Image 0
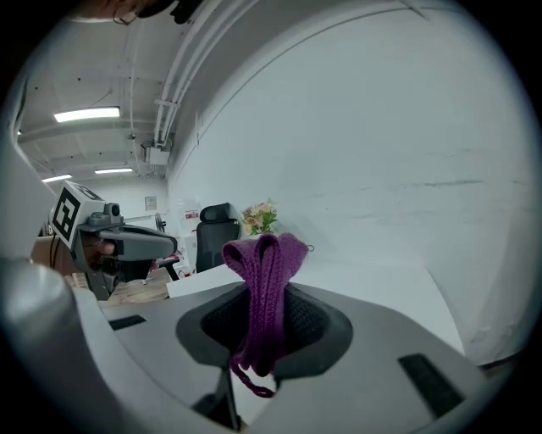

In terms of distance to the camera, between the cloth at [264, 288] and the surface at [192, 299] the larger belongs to the cloth at [264, 288].
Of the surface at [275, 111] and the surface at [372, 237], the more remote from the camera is the surface at [275, 111].
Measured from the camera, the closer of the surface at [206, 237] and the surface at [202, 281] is the surface at [202, 281].
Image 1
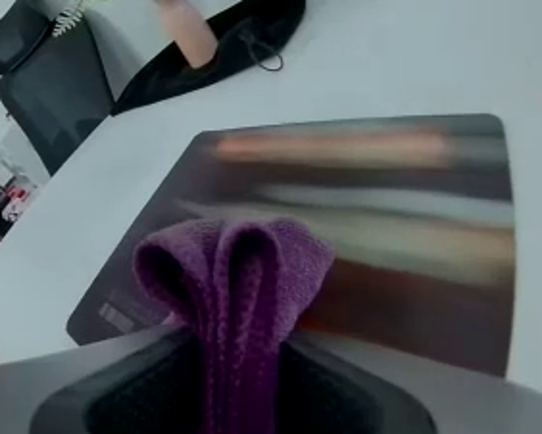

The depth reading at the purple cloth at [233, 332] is 0.088 m.
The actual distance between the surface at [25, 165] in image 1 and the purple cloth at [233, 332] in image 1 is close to 1.583 m.
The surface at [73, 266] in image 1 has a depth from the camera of 0.228 m.
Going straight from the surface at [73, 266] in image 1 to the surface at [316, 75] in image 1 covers 0.282 m.
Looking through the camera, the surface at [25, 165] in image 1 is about 1.117 m away.
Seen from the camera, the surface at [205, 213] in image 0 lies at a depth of 1.127 m.
